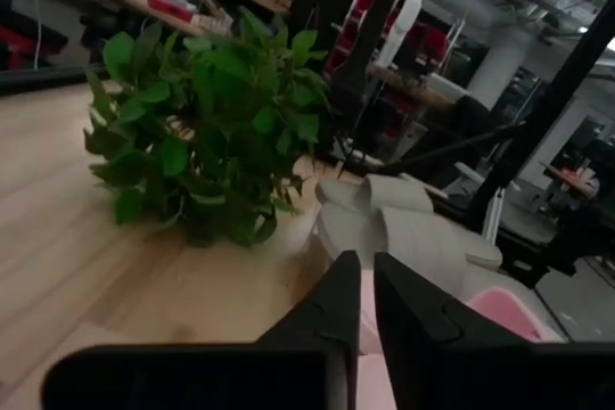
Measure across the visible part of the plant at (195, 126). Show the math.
Actual span ≈ 19.9 cm
Edges: (92, 124), (318, 129)
Apparent span = √((318 − 92)² + (129 − 124)²) = 226 px
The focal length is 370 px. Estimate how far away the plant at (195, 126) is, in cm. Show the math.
Distance from the camera = focal length × actual span ÷ apparent span = 370 × 19.9 ÷ 226 = 32.6 cm
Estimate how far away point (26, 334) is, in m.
0.22
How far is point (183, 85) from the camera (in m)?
0.30
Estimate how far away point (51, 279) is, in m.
0.25
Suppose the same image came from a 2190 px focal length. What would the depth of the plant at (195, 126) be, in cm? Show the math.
Distance from the camera = focal length × actual span ÷ apparent span = 2190 × 19.9 ÷ 226 = 192.8 cm
